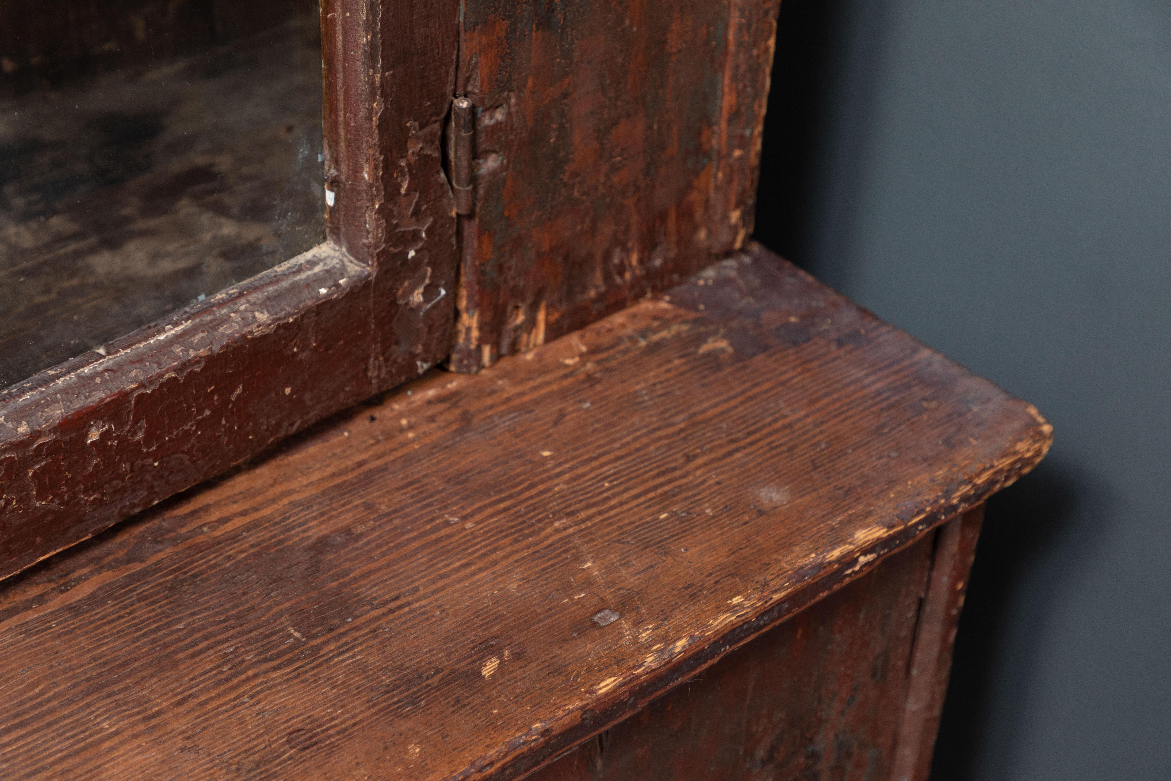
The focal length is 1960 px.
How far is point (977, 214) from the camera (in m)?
0.934
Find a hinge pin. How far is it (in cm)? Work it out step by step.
Location: (463, 154)
Edge pixels: (462, 213), (463, 97)
Apparent size = √((463 − 462)² + (213 − 97)²) = 116 px
Actual size ≈ 4.8 cm
Distance from the camera = focal length × actual size / apparent size = 1960 × 4.8 / 116 = 81.1 cm
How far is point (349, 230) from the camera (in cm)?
81.0
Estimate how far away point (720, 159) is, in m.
0.923
